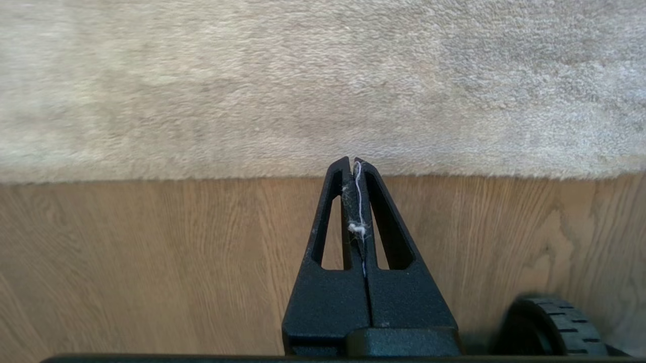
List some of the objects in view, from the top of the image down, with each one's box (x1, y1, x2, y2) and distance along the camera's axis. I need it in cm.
1. beige rug: [0, 0, 646, 182]; 35.8 cm
2. black rubber wheel: [492, 298, 608, 356]; 47.2 cm

